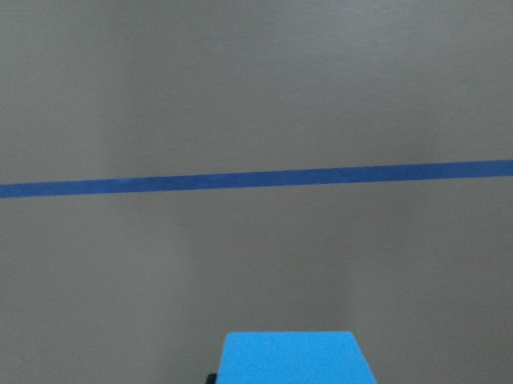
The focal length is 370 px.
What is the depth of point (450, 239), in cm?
22.9
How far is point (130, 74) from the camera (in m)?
0.25
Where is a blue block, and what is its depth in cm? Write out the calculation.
Position in the image: (257, 358)
Edge pixels: (222, 358), (364, 358)
Span in the image = 364 − 222 = 142 px
Real span ≈ 5.0 cm
Depth = focal length × real span / span in the image = 370 × 5.0 / 142 = 13.0 cm
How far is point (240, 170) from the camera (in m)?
0.24
